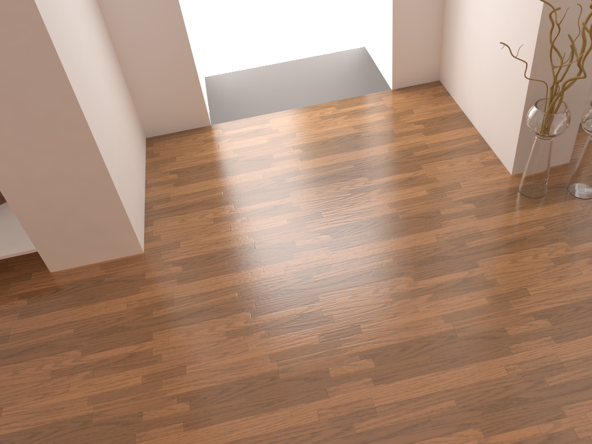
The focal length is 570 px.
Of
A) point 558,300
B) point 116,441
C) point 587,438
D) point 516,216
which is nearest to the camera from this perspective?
point 587,438

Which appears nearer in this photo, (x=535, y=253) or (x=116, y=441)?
(x=116, y=441)

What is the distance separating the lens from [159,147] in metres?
3.81

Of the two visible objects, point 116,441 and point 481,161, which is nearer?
point 116,441

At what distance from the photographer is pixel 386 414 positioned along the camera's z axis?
2269mm

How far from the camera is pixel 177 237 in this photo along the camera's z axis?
10.3ft

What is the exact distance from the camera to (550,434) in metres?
2.13

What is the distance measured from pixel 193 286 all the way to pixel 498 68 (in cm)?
201

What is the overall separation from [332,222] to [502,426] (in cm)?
135

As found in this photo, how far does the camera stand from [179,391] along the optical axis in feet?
8.06

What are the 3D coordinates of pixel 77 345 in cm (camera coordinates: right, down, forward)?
(-102, 58, 269)

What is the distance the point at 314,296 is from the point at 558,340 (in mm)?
1091

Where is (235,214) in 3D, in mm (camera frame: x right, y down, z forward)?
(-344, -44, 3237)

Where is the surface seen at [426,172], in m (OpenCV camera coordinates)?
(0.76, -0.29, 3.31)

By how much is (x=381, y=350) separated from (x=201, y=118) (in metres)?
2.15

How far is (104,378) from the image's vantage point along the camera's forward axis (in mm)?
2546

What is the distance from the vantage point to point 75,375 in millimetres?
2576

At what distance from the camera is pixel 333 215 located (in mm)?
3138

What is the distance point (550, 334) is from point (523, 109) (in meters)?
1.17

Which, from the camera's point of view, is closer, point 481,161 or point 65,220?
point 65,220

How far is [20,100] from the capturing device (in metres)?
2.40

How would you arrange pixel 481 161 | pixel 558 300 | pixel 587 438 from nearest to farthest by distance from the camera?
pixel 587 438 < pixel 558 300 < pixel 481 161

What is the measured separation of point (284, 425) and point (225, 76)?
3002 mm
